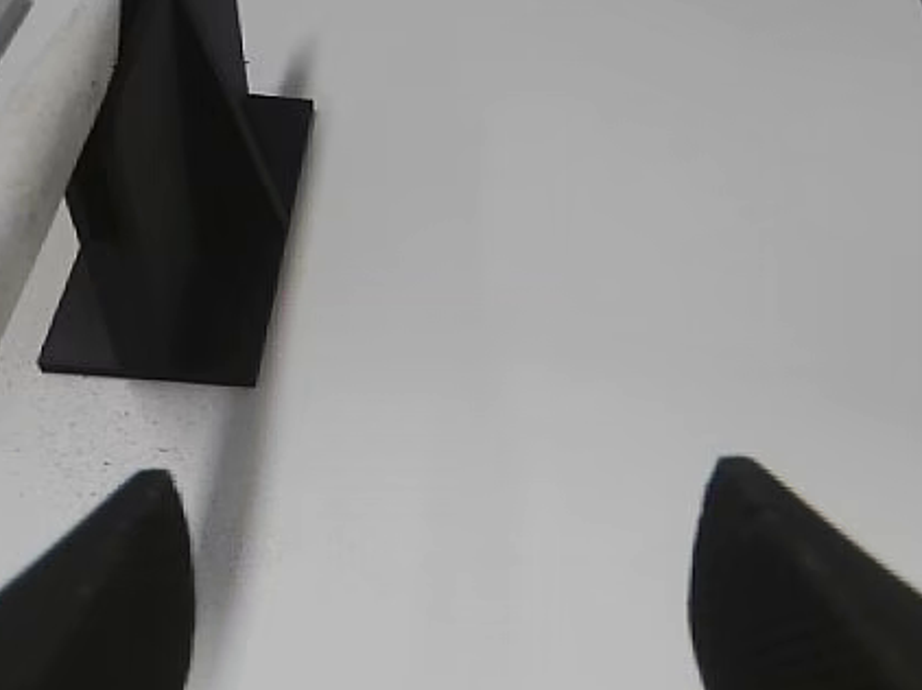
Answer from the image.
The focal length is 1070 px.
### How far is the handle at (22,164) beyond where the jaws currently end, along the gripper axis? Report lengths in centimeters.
~14.7 cm.

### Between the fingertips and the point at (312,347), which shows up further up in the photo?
The point at (312,347).

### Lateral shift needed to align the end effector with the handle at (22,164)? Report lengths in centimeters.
Left 9.7 cm.

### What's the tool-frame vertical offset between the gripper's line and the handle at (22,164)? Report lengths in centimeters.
Up 0.2 cm.

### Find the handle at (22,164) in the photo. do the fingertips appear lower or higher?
Lower.

